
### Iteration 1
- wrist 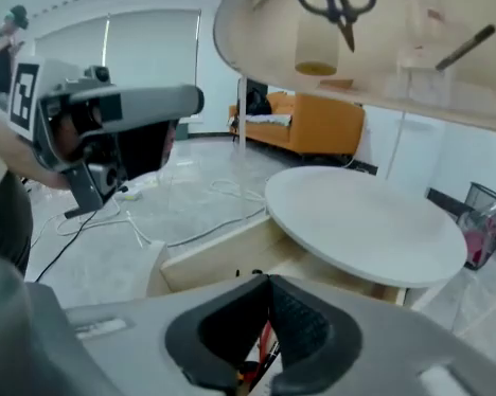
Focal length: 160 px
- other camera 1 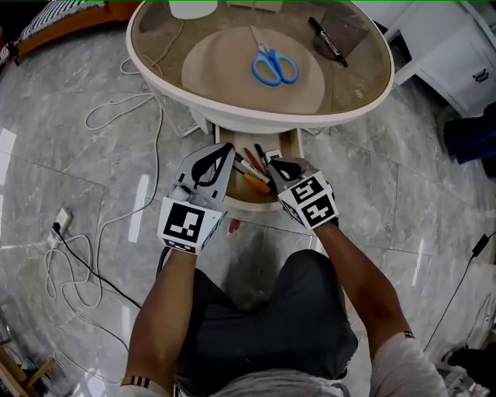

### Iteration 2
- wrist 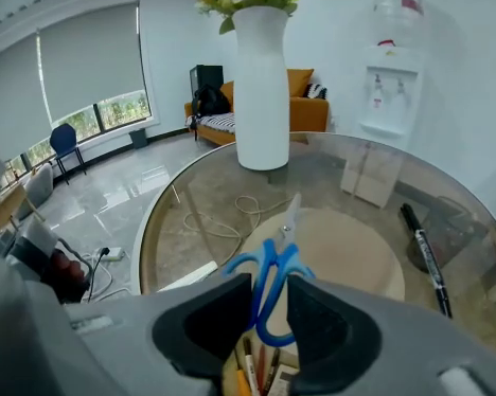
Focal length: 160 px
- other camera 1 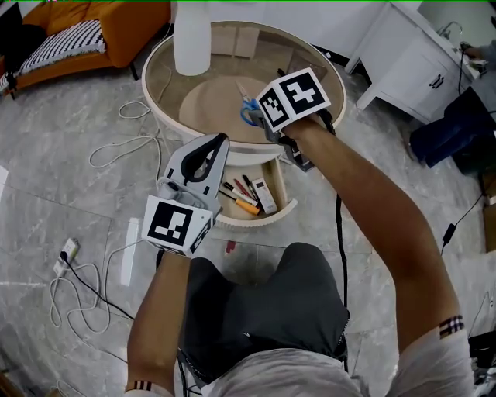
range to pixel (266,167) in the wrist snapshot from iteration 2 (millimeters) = 259
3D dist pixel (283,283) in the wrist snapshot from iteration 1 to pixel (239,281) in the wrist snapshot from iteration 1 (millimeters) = 28
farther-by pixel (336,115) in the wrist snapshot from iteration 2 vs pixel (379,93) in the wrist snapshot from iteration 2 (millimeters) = 506
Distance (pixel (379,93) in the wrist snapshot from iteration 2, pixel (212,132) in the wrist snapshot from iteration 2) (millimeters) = 1312
